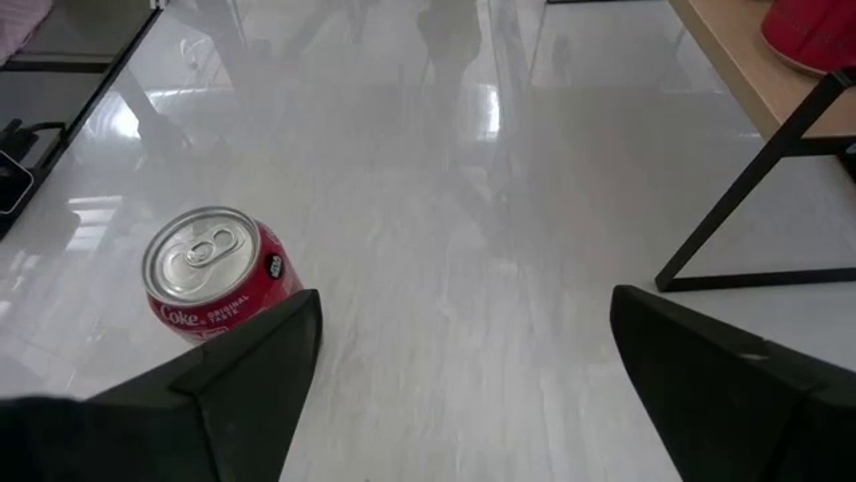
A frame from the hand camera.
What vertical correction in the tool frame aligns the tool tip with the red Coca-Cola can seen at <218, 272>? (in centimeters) down by 2.6 cm
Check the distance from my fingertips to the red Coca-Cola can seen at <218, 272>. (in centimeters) 13.6 cm
